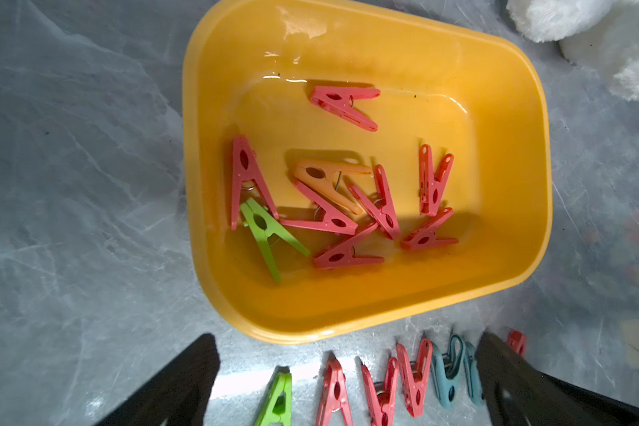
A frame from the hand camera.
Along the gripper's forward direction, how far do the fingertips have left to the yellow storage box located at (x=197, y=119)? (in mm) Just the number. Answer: 57
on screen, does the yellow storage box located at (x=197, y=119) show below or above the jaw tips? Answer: above
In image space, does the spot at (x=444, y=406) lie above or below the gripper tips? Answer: below
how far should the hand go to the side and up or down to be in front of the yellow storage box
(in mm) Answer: 69 to the left and 62 up
